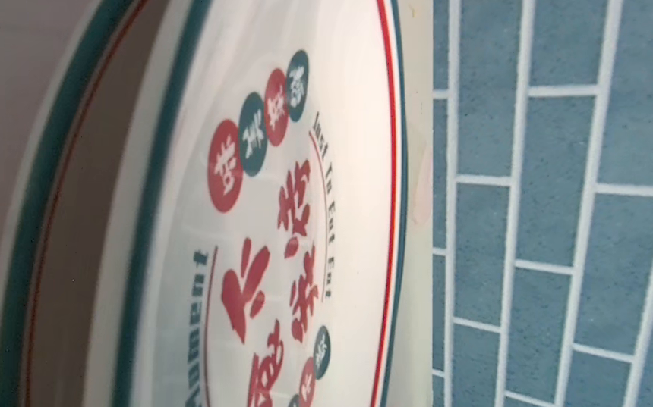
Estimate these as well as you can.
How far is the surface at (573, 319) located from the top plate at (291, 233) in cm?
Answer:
Close to 33.9 cm.
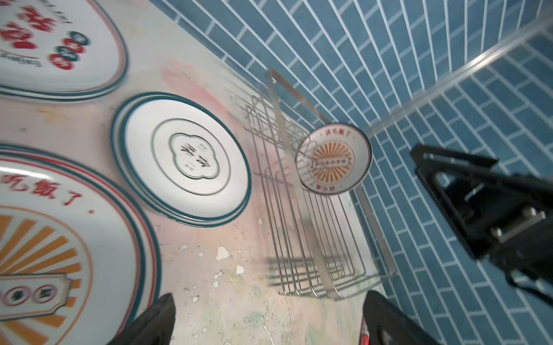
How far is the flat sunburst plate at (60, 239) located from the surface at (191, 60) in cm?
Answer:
Close to 37.8 cm.
